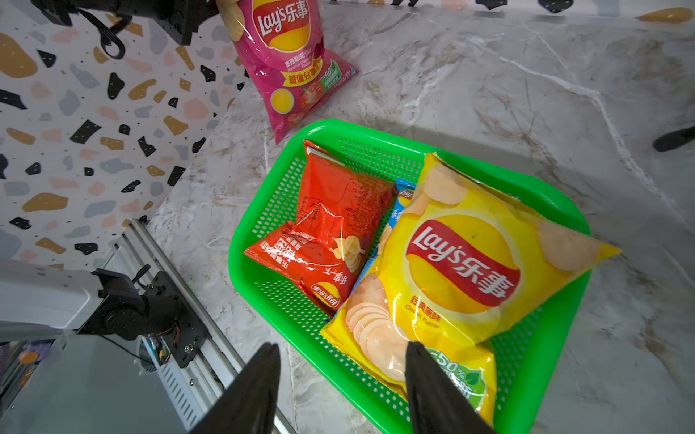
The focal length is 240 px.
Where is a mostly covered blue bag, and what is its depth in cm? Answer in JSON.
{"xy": [404, 191], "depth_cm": 32.5}
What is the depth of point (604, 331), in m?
0.259
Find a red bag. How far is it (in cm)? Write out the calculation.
Position in the image: (331, 233)
Edges: (291, 281), (361, 173)
Span in pixels = sqrt((361 - 291)**2 + (281 - 173)**2) = 129 px
Actual span ~ 17.3 cm
Distance from the camera = focal length * actual span / span in pixels = 240 * 17.3 / 129 = 32.2 cm
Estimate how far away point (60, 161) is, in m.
0.502
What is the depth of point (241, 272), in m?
0.341
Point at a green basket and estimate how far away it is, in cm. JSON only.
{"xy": [236, 285], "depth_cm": 32.9}
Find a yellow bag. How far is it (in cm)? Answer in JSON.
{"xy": [463, 262], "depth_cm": 19.1}
